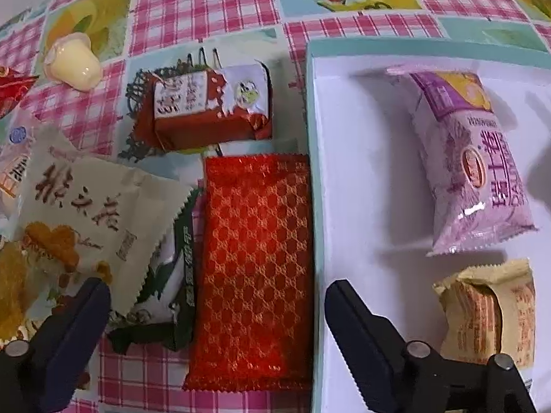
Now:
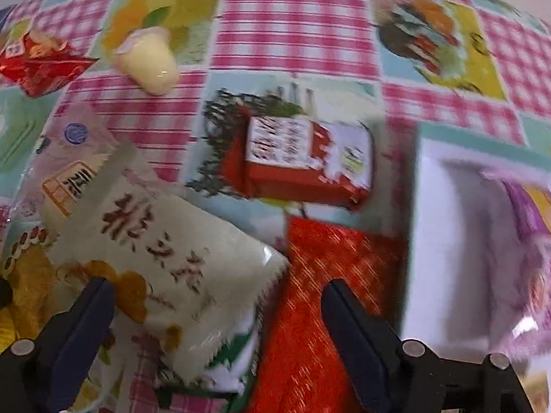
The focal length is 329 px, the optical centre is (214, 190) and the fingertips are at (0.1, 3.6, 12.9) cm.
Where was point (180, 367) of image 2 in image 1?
[117, 304]
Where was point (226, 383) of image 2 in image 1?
[160, 314]
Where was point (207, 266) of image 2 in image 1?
[121, 206]
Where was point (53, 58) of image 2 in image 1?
out of view
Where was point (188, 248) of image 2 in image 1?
[104, 195]
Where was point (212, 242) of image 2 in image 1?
[123, 186]
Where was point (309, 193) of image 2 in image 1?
[213, 132]
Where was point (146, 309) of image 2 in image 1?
[77, 254]
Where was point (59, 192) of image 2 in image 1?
[7, 182]
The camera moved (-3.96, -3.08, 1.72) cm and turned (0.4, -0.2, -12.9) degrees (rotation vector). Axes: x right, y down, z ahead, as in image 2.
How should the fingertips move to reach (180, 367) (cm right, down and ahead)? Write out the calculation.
Match in image 1: (117, 304)
Lens distortion: too large to triangulate
Depth ≈ 12.1 cm
Right of the camera ≈ -1.4 cm
Down from the camera ≈ 7.3 cm
Offset = (right, down, depth) - fingertips = (-1.4, 7.3, 12.1) - (0.1, 3.6, 12.9) = (-1.5, 3.7, -0.8) cm
Would closing now pinch that exact spot? no
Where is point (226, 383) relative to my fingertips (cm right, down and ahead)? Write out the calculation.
Match in image 1: (160, 314)
Lens distortion: large, but it has little effect on this depth
With the camera's turn undone = (160, 314) rotated by (-0.4, 0.2, 12.9) degrees = (134, 301)
Parallax in x = 134 - 226 = -92 px
Pixels from centre = 134 - 214 = -80 px
Depth = (focal length · move right - pixels from centre · move ahead) / parallax = (329 · (-3.96) - (-80) · 1.72) / (-92) = (-1302.84 - (-137.6)) / (-92) = -1165.24 / (-92) = 12.7 cm
Right of the camera ≈ 0.5 cm
Down from the camera ≈ 8.5 cm
Offset = (right, down, depth) - fingertips = (0.5, 8.5, 12.7) - (0.1, 3.6, 12.9) = (0.4, 4.9, -0.2) cm
Would closing now pinch that exact spot? no
